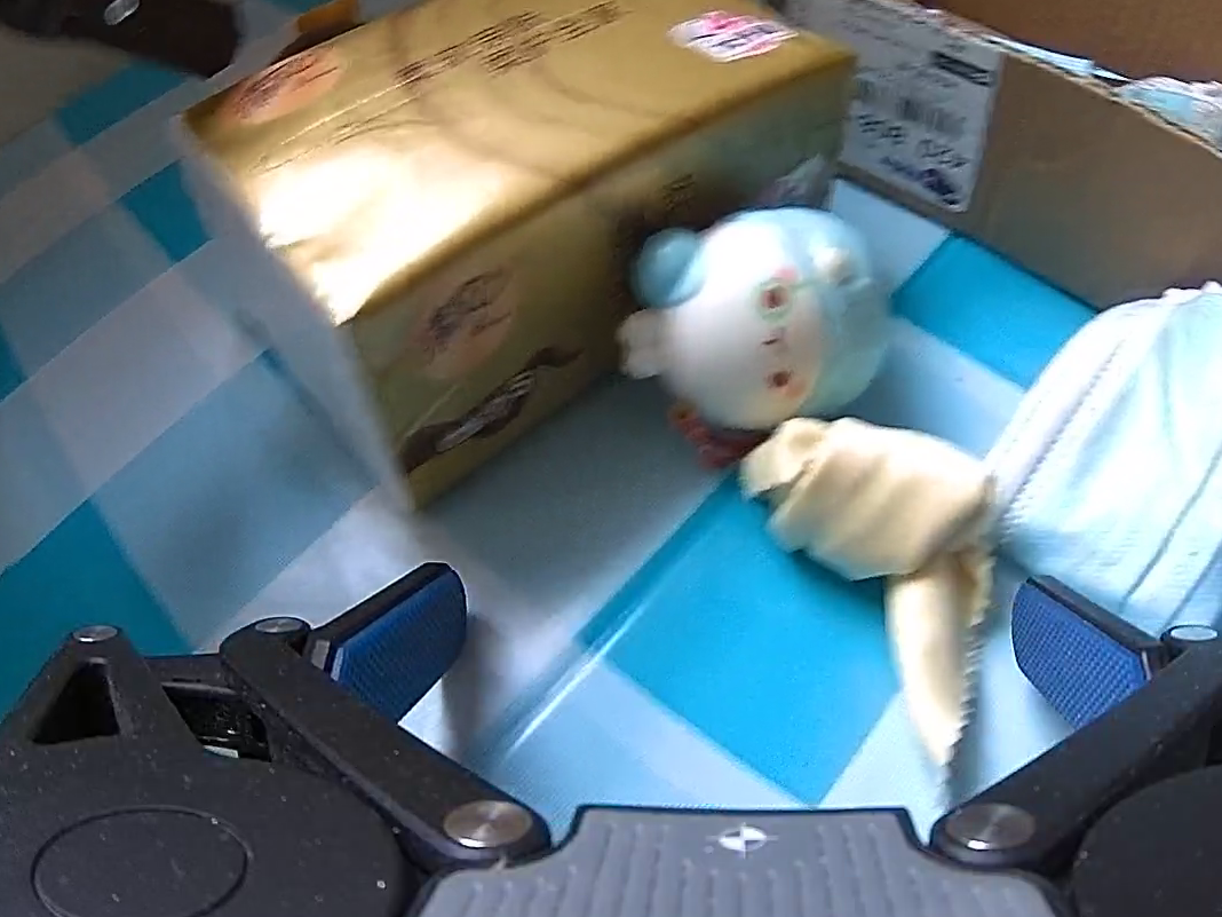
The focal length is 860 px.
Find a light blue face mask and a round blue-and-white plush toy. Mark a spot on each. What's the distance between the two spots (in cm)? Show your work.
Light blue face mask: pixel (1149, 437), depth ≈ 15.9 cm
Round blue-and-white plush toy: pixel (764, 317), depth ≈ 15.7 cm
Gap across the image ≈ 8.2 cm
Depth gap = 15.9 - 15.7 = 0.2 cm
Distance = √(gap across the image² + depth gap²) = √(8.2² + 0.2²) = 8.2 cm
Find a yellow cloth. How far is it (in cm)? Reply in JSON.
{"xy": [869, 495], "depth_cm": 15.0}
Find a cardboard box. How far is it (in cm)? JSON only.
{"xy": [1057, 77], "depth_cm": 18.5}
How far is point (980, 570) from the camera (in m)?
0.156
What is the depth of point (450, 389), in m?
0.149
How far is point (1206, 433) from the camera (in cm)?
15.7
